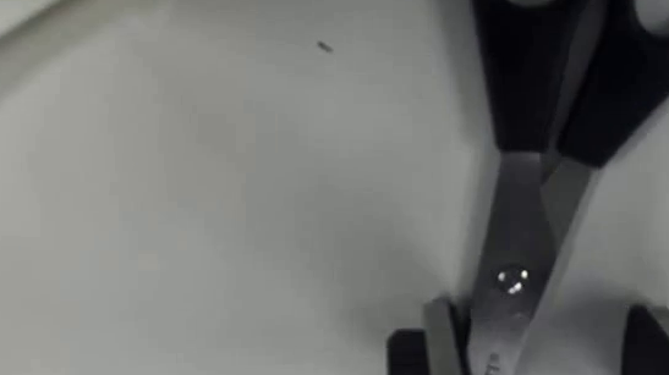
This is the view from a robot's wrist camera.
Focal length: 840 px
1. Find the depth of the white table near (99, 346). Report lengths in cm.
Roughly 17.0 cm.
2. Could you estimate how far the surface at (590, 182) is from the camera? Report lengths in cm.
Roughly 15.3 cm.
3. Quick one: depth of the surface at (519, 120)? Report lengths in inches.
Roughly 5.8 in.
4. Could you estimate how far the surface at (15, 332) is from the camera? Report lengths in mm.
Roughly 171 mm.
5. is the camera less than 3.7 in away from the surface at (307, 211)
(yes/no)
No.
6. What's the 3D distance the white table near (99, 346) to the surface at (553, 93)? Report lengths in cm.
Roughly 10.1 cm.
